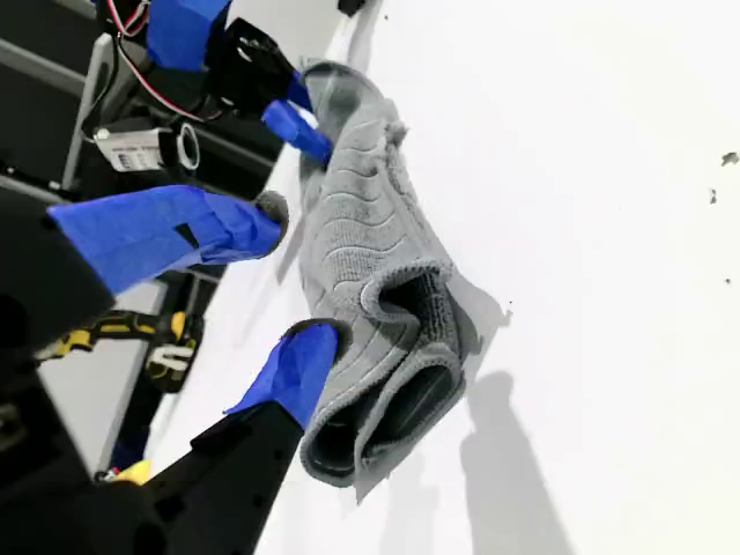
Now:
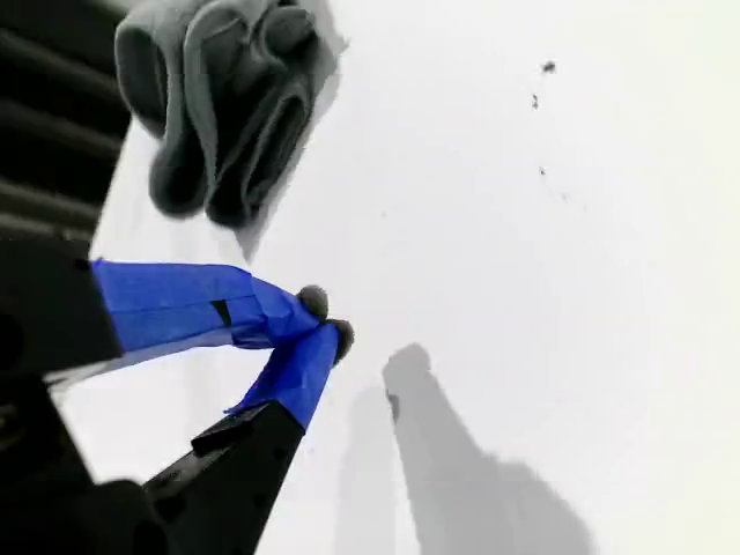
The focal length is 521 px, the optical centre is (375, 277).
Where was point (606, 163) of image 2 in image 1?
out of view
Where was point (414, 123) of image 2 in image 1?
[559, 209]
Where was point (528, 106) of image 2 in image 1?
[705, 203]
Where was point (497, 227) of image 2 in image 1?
[664, 342]
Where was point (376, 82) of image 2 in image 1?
[516, 162]
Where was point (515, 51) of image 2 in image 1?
[692, 141]
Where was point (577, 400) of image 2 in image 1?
out of view
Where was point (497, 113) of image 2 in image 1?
[667, 209]
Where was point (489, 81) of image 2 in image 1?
[657, 172]
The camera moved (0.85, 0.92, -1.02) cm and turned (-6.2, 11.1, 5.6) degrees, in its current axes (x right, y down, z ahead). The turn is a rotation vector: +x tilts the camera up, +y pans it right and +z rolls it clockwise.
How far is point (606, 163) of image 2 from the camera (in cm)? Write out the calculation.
Same point in image 1: out of view, so can't triangulate
Estimated depth ≈ 11.6 cm
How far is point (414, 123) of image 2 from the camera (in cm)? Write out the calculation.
Same point in image 1: (559, 209)
Lens distortion: small
With the camera's turn undone = (559, 209) rotated by (6.2, -11.1, -5.6) degrees = (444, 143)
Disparity in x = 444 - 414 = 30 px
Pixels from centre = 444 - 375 = 69 px
Depth = (focal length · move right - pixels from centre · move ahead) / disparity = (521 · 0.85 - 69 · (-1.02)) / 30 = (442.85 - (-70.38)) / 30 = 513.23 / 30 = 17.1 cm
